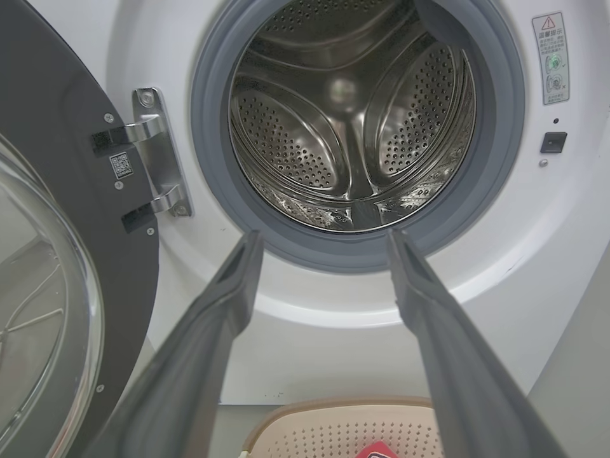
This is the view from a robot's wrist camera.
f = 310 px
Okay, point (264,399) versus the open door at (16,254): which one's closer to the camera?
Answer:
The open door at (16,254).
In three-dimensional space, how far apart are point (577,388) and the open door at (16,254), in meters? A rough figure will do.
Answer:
I'd say 0.83 m.
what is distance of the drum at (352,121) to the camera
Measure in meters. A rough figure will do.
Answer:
It's 0.67 m away.
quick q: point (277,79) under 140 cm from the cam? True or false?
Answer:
true
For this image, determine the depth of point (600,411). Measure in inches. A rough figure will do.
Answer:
It's about 20 in away.
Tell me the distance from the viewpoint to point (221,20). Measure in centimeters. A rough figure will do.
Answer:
28 cm from the camera.
